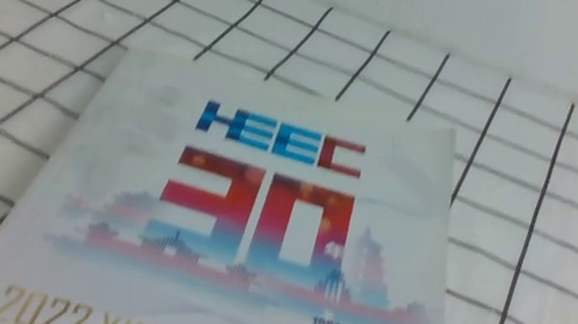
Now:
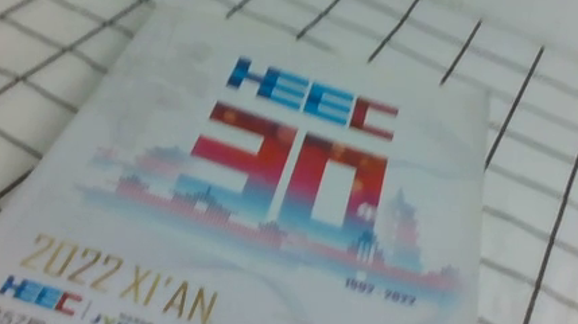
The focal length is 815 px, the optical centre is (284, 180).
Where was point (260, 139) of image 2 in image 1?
[228, 181]
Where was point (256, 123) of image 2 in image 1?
[225, 165]
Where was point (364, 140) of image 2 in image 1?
[332, 179]
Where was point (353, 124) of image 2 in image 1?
[321, 163]
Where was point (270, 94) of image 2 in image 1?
[238, 136]
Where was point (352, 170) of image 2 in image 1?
[319, 209]
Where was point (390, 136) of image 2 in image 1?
[357, 174]
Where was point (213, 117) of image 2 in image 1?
[182, 161]
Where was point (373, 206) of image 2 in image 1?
[341, 244]
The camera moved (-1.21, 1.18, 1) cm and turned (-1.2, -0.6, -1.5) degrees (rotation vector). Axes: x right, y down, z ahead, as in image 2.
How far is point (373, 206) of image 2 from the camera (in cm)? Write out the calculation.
Match in image 1: (341, 244)
Lens distortion: small
Without the rotation = (341, 244) rotated by (1.2, 0.6, 1.5) degrees = (348, 228)
Shift in x = 348 - 373 = -25 px
Pixels from centre = 348 - 284 = 64 px
Depth = (focal length * move right - pixels from centre * move ahead) / shift = (815 * (-1.21) - 64 * 1) / (-25) = (-986.15 - 64) / (-25) = -1050.15 / (-25) = 42.0 cm
